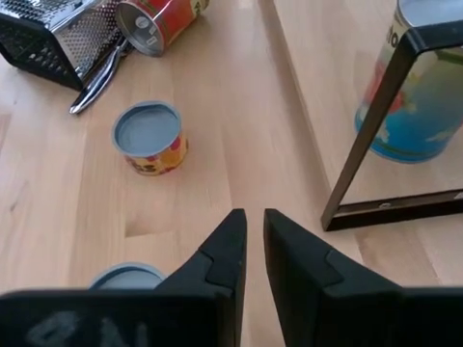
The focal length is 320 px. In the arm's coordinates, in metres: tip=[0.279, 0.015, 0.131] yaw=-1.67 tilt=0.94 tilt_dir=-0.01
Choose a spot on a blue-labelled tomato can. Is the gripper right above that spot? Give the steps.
Blue-labelled tomato can: pixel (455, 75)
Spot straight below the gripper: (267, 305)
Offset right in the picture: about 0.100 m
Offset up in the picture: about 0.079 m
Picture right, in the arm's axes = (cos(yaw), sin(yaw)) = (cos(-1.67), sin(-1.67)) = (-0.099, -0.995)
Picture up, in the arm's axes = (-sin(yaw), cos(yaw)) = (0.995, -0.099)
Move = offset right * picture right + offset up * picture up = 0.100 * (-0.099, -0.995) + 0.079 * (0.995, -0.099) = (0.069, -0.107) m
Target = tip + move = (0.279, 0.015) + (0.069, -0.107) = (0.348, -0.092) m
Distance to move = sqrt(0.069^2 + (-0.107)^2) = 0.127 m
Lined up (within 0.02 m)? 0.127 >= 0.02, so no
